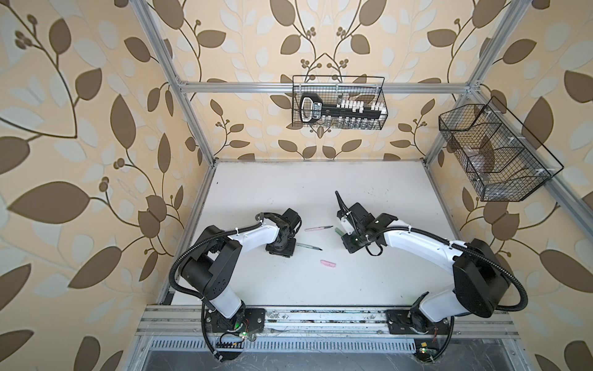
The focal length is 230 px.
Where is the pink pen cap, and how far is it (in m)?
(322, 262), 0.877 m
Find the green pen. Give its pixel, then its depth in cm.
(307, 246), 91.3 cm
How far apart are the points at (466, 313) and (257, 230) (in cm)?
51.8
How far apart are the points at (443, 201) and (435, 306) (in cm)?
67.1
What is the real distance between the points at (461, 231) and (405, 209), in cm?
25.7
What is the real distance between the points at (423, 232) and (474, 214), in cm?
58.2
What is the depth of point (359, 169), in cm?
121.4
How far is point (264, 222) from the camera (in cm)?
63.9
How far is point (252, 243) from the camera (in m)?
0.557
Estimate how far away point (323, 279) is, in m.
0.868
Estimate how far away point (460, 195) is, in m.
1.010
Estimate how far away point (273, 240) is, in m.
0.646
